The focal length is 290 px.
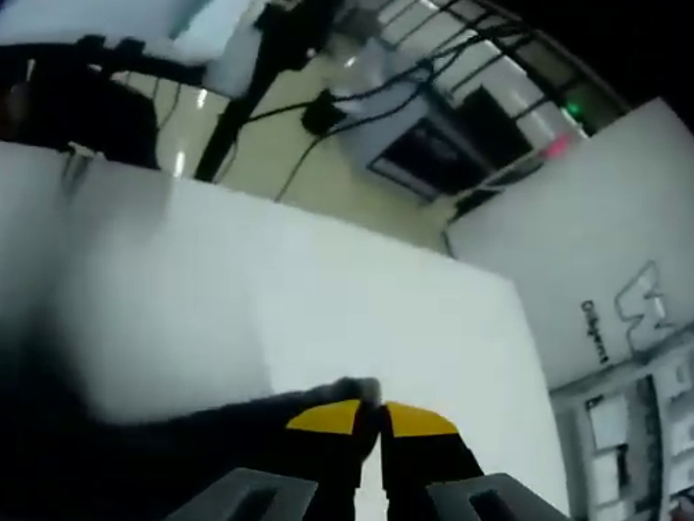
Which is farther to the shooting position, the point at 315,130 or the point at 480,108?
the point at 480,108

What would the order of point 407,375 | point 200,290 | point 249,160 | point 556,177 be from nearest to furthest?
point 200,290, point 407,375, point 249,160, point 556,177

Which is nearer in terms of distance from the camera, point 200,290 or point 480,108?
point 200,290

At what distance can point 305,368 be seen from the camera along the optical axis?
20.5cm

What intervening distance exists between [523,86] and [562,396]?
3.366 metres

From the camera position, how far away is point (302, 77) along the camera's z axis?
229.1cm

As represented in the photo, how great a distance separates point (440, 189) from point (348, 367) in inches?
89.37

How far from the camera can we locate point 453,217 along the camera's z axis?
250.0cm

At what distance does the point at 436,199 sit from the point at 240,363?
242.3 cm

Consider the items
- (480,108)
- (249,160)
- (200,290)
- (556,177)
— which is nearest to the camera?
(200,290)

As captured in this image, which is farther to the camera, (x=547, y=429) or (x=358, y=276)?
(x=547, y=429)

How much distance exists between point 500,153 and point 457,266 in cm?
217.5

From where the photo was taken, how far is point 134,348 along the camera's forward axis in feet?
0.432

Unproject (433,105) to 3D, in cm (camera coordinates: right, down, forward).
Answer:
(53.0, -98.1, 159.7)

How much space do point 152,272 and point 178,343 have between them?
0.050m

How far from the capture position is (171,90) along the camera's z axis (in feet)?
4.094

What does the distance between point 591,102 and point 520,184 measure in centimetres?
158.1

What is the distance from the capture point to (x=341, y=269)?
0.941ft

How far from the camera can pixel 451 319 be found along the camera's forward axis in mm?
389

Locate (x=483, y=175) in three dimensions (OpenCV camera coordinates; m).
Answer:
(1.103, -0.702, 2.135)

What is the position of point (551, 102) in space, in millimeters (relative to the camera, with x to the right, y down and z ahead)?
(2275, -1833, 2361)

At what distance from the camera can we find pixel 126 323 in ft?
0.441

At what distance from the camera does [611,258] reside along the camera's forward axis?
154.1 cm
